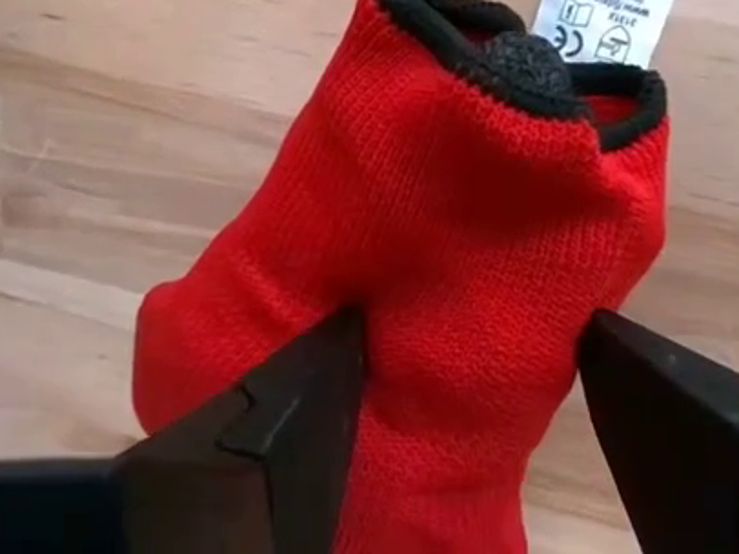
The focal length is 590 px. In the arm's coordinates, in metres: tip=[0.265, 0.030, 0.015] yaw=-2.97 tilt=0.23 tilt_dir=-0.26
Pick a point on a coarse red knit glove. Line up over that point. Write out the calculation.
Coarse red knit glove: at (455, 208)
Where the gripper would land: (481, 324)
Gap right in the image: about -0.001 m
Gap up in the image: about 0.027 m
Image right, in the arm's axes = (cos(yaw), sin(yaw)) = (cos(-2.97), sin(-2.97)) = (-0.985, -0.171)
Image up, in the arm's axes = (-sin(yaw), cos(yaw)) = (0.171, -0.985)
Move = gap right * image right + gap up * image up = -0.001 * (-0.985, -0.171) + 0.027 * (0.171, -0.985) = (0.006, -0.026) m
New position = tip + move = (0.265, 0.030) + (0.006, -0.026) = (0.271, 0.004) m
Distance to move = sqrt(0.006^2 + (-0.026)^2) = 0.027 m
Lined up before the move (within 0.02 m)? 0.027 >= 0.02, so no
